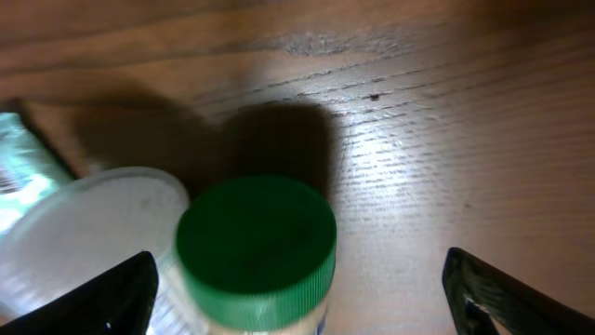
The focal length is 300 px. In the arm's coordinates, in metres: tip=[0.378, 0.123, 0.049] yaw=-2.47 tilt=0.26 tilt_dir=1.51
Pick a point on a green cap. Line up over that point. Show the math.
Green cap: pixel (257, 233)
Going straight down, the gripper lands at: (317, 166)
Offset right in the image ≈ -0.018 m
Offset up in the image ≈ -0.007 m
Image right, in the arm's axes = (cos(yaw), sin(yaw)) = (cos(-2.47), sin(-2.47)) = (-0.783, -0.622)
Image up, in the arm's axes = (-sin(yaw), cos(yaw)) = (0.622, -0.783)
Move = offset right × image right + offset up × image up = -0.018 × (-0.783, -0.622) + (-0.007) × (0.622, -0.783) = (0.010, 0.017) m
Target = tip + move = (0.378, 0.123) + (0.010, 0.017) = (0.388, 0.140) m
Distance to move = √(0.010² + 0.017²) = 0.01972 m
Lined up already (within 0.02 m)? 0.01972 < 0.02, so yes
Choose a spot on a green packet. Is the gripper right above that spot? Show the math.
Green packet: pixel (33, 171)
Going straight down, the gripper lands at: (317, 166)
Offset right in the image ≈ -0.152 m
Offset up in the image ≈ -0.012 m
Image right, in the arm's axes = (cos(yaw), sin(yaw)) = (cos(-2.47), sin(-2.47)) = (-0.783, -0.622)
Image up, in the arm's axes = (-sin(yaw), cos(yaw)) = (0.622, -0.783)
Move = offset right × image right + offset up × image up = -0.152 × (-0.783, -0.622) + (-0.012) × (0.622, -0.783) = (0.112, 0.104) m
Target = tip + move = (0.378, 0.123) + (0.112, 0.104) = (0.490, 0.227) m
Distance to move = √(0.112² + 0.104²) = 0.153 m
Lined up (within 0.02 m)? 0.153 ≥ 0.02, so no
